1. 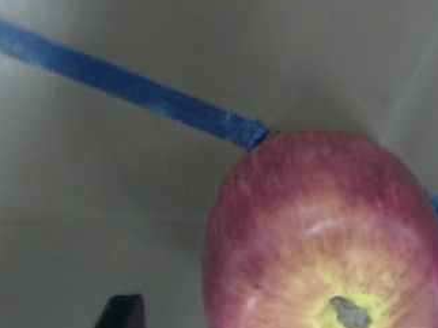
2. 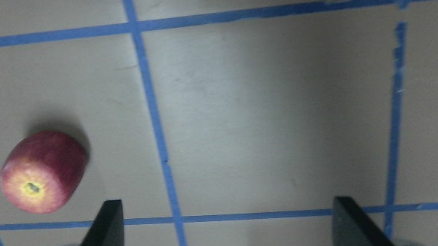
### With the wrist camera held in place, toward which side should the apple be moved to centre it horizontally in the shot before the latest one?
Left.

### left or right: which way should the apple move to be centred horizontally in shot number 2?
Right.

